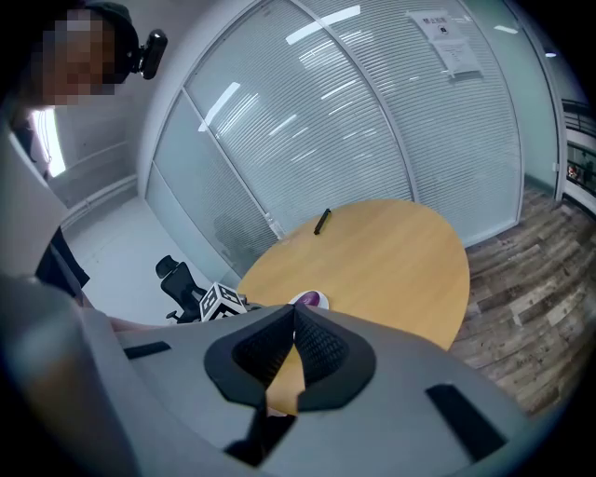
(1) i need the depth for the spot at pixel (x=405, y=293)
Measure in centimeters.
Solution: Approx. 26.1cm
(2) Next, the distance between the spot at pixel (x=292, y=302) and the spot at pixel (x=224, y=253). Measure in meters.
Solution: Approx. 1.633m
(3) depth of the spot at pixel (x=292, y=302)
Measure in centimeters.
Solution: Approx. 43.3cm
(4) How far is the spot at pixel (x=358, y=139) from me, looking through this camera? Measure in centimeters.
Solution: Approx. 68.2cm
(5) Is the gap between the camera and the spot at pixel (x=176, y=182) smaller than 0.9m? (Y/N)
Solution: N
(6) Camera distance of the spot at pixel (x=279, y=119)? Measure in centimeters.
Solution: Approx. 74.1cm
